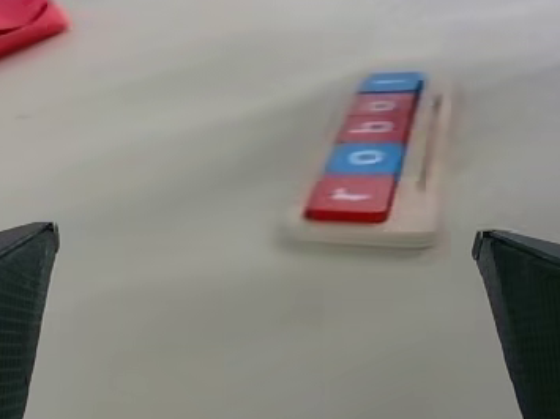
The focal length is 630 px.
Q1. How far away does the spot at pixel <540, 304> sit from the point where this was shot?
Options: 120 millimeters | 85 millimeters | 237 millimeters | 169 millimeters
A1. 85 millimeters

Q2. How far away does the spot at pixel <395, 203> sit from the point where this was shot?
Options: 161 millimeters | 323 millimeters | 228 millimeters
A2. 228 millimeters

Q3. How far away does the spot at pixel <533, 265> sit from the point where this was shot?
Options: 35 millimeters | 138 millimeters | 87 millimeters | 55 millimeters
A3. 87 millimeters

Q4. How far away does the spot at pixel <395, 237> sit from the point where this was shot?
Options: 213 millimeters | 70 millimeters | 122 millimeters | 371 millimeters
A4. 213 millimeters

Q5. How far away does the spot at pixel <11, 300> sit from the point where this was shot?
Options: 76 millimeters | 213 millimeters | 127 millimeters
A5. 76 millimeters

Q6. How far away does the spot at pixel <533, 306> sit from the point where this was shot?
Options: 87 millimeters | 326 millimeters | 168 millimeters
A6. 87 millimeters

